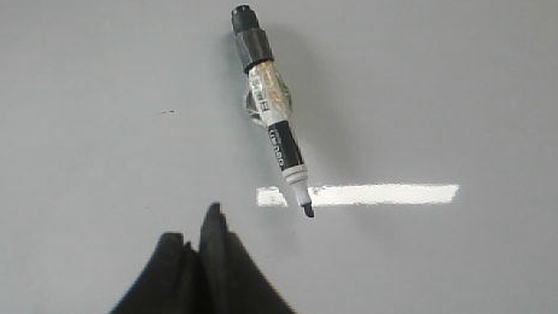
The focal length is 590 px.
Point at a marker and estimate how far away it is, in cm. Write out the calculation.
Location: (268, 93)
Edge pixels: (234, 9), (311, 201)
Span in the image = sqrt((311 - 234)^2 + (201 - 9)^2) = 207 px
Actual span ≈ 12.7 cm
Distance from the camera = focal length * actual span / span in the image = 590 * 12.7 / 207 = 36.2 cm
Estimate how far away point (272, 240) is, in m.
0.364
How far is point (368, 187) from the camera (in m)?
0.368
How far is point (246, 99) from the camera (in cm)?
37.2
